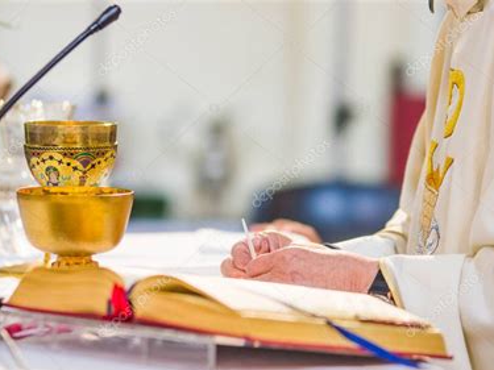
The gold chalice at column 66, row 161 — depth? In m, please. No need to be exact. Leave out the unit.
1.7
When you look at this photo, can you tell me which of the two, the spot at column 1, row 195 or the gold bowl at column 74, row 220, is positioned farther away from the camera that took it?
spot at column 1, row 195
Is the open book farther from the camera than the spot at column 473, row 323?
No.
